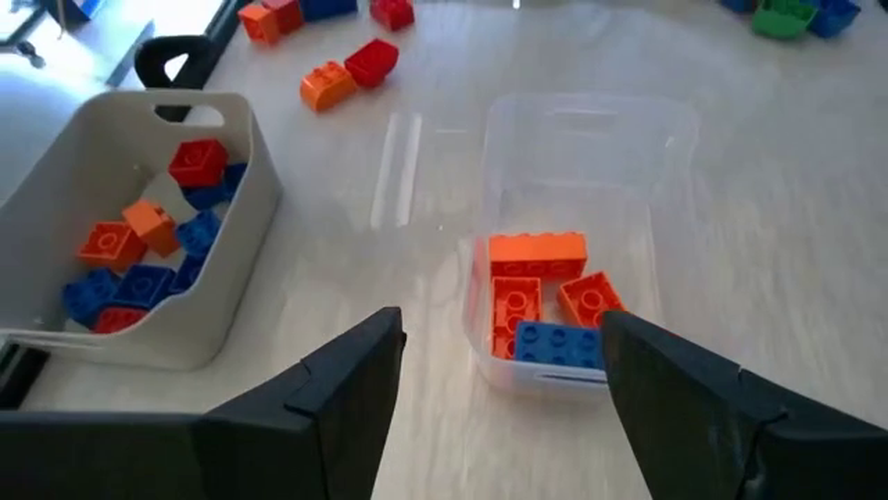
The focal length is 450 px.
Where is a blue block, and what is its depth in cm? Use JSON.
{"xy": [88, 293], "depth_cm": 31.6}
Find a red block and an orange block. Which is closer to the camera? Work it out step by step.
Red block: at (371, 63), depth: about 44.0 cm
Orange block: at (149, 221), depth: about 33.3 cm
Depths: 33.3 < 44.0
Closer: orange block
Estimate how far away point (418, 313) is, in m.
0.321
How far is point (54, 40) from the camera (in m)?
2.081
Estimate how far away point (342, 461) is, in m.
0.069
